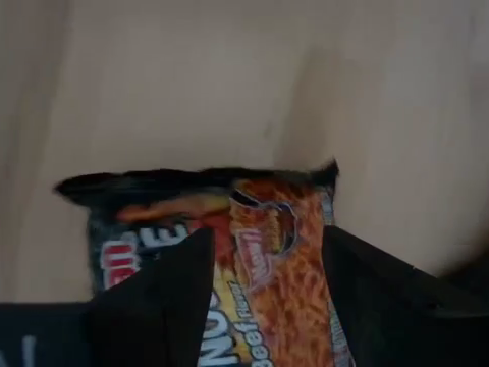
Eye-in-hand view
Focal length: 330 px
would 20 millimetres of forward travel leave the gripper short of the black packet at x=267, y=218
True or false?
True
